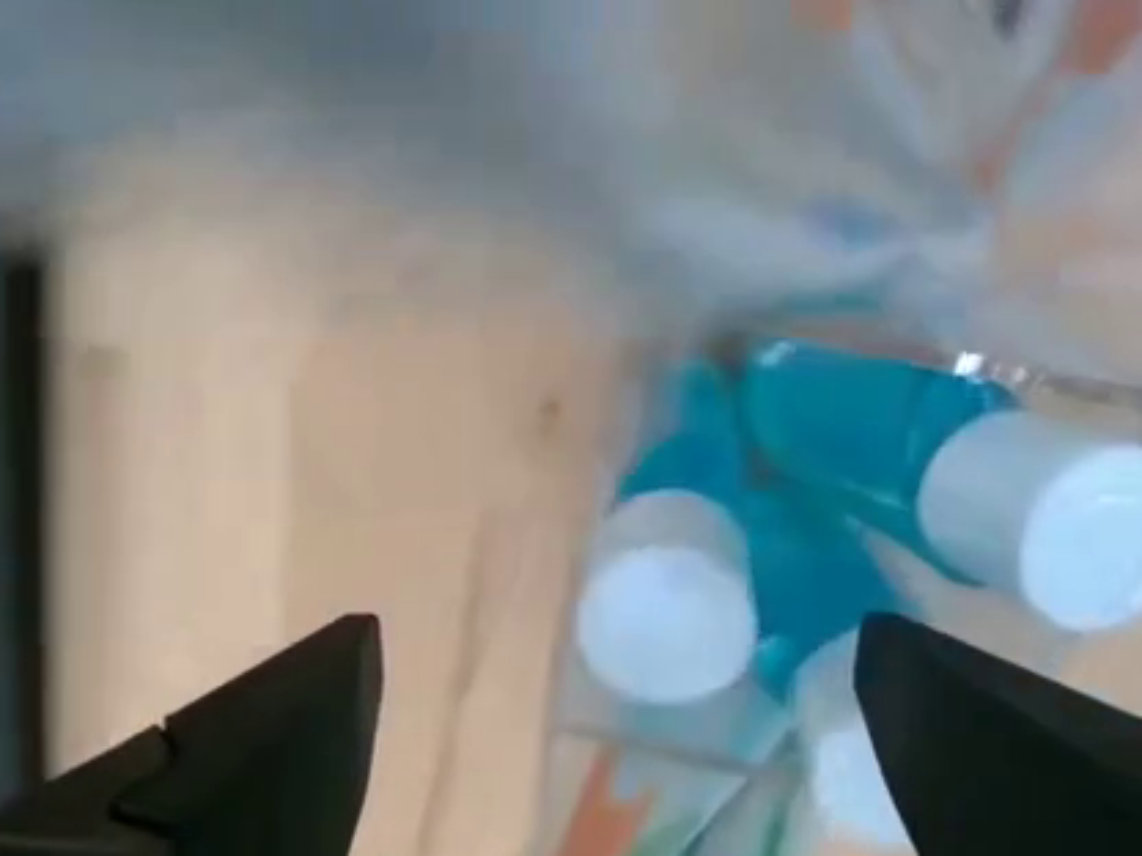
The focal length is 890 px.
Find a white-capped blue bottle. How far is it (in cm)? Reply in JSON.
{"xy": [1041, 508], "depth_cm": 9.4}
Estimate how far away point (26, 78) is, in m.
0.188
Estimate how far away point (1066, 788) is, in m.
0.070
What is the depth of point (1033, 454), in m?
0.097
